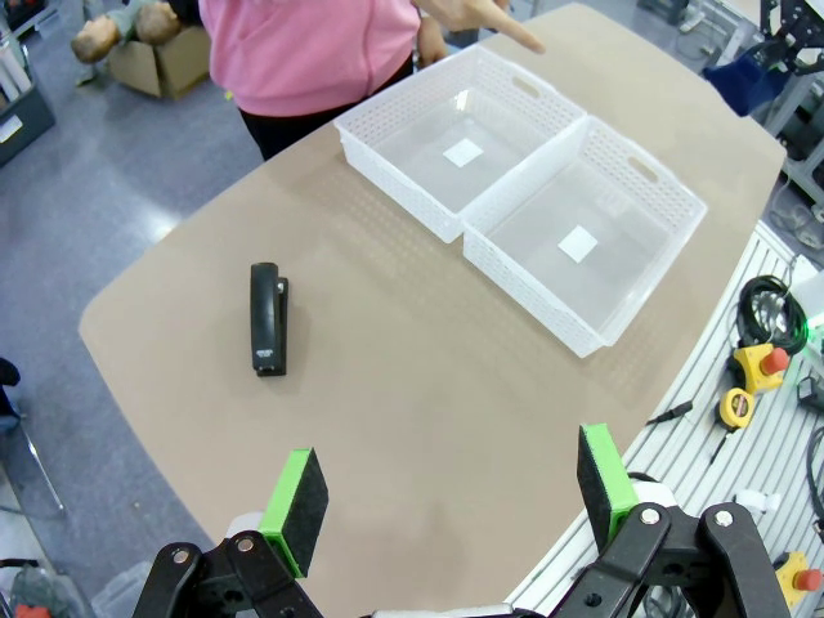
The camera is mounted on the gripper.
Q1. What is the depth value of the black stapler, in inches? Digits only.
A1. 18.9

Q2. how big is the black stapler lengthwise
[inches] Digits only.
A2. 4.7

